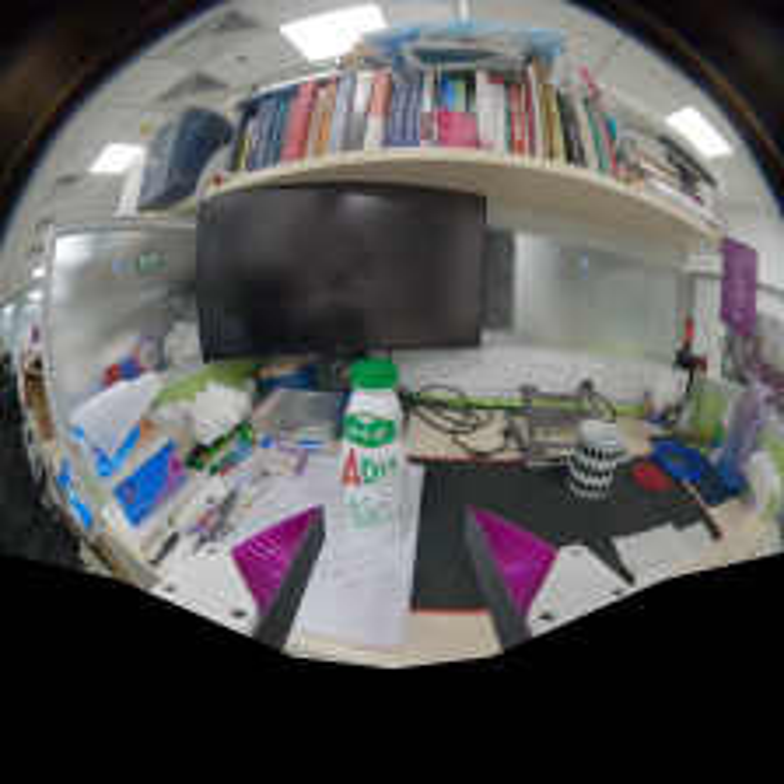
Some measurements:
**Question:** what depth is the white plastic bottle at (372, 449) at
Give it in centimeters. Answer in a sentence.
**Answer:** Seen from the camera, the white plastic bottle at (372, 449) lies at a depth of 26.8 centimeters.

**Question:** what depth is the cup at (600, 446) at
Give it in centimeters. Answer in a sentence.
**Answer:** Seen from the camera, the cup at (600, 446) lies at a depth of 34.4 centimeters.

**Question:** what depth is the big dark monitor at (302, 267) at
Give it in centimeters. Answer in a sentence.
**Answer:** Seen from the camera, the big dark monitor at (302, 267) lies at a depth of 49.5 centimeters.

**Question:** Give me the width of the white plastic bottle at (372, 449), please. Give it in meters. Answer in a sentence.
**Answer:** The white plastic bottle at (372, 449) has a width of 0.055 meters.

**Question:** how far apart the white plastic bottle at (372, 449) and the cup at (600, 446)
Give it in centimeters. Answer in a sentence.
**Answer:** The straight-line distance between the white plastic bottle at (372, 449) and the cup at (600, 446) is 31.2 centimeters.

